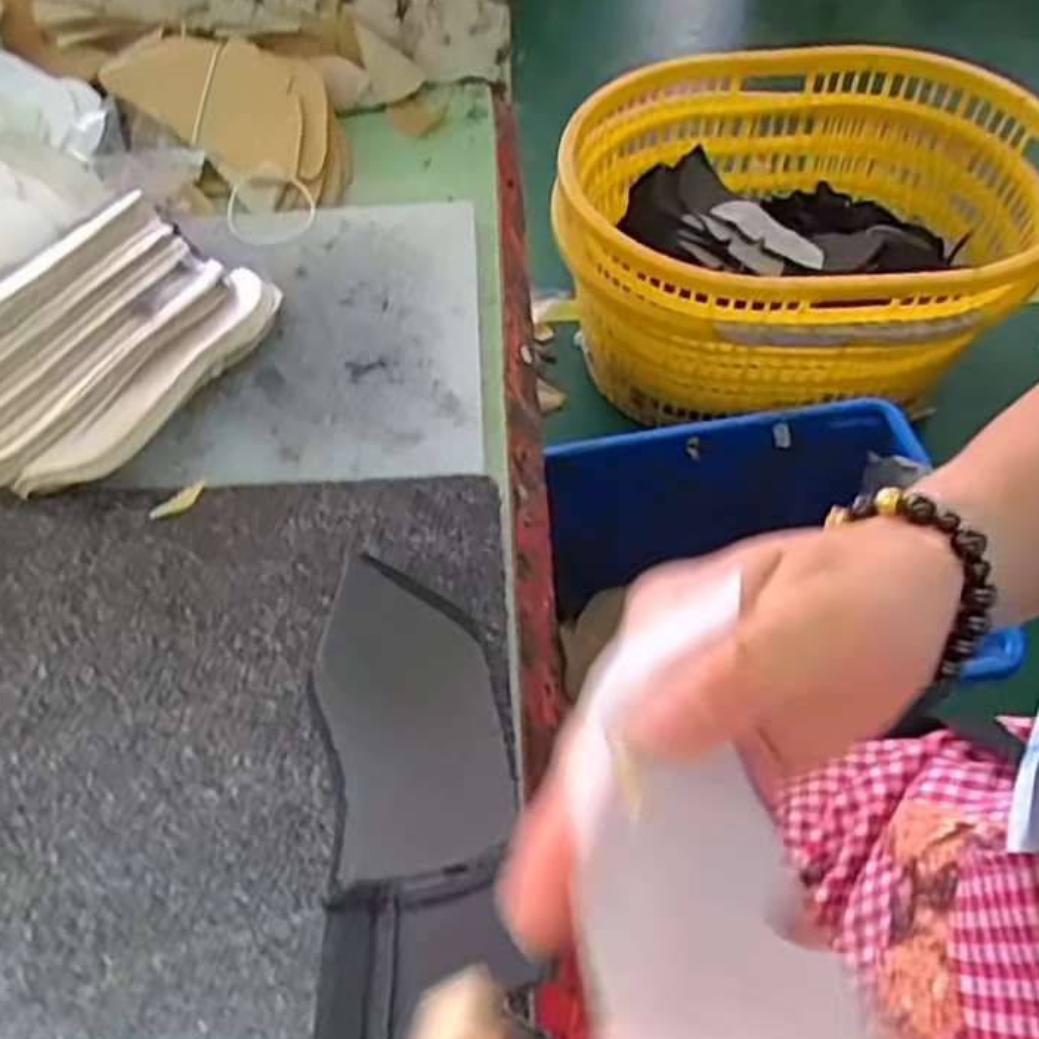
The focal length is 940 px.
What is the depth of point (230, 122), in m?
0.58
